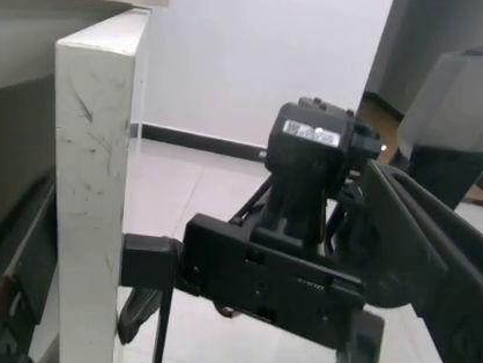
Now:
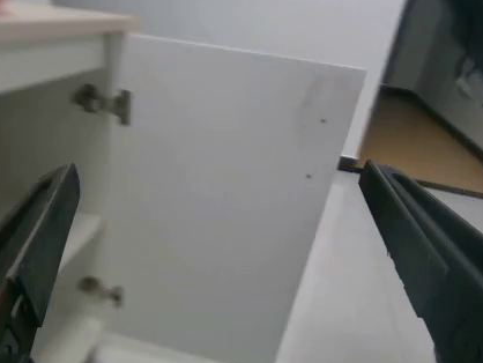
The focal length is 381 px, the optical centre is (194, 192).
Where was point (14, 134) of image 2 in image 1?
out of view
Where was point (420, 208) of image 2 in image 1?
on the gripper
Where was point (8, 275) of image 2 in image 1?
on the gripper
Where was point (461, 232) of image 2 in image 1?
on the gripper
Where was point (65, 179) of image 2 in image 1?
on the gripper
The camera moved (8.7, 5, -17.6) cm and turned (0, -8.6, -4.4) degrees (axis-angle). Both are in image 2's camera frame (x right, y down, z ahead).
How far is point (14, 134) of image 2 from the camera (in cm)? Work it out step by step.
In image 1: out of view, so can't triangulate
Depth: about 70.0 cm
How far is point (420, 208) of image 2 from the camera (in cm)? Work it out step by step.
In image 1: it moves with the camera, so can't triangulate
Depth: about 10.1 cm
